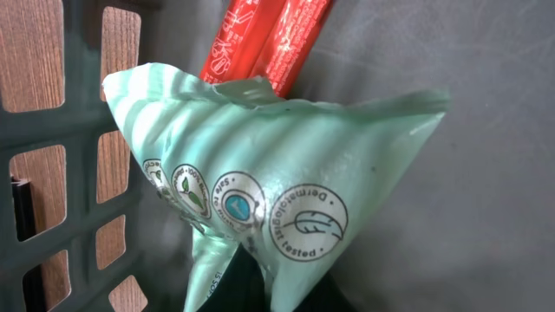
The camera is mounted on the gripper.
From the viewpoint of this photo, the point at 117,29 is 5.2 inches away.
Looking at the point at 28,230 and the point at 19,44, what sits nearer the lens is the point at 19,44.
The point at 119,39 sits 5.2 inches from the camera.
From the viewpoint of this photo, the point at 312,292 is 2.4 inches away.
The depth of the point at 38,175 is 6.7 inches.
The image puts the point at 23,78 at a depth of 6.0 inches.
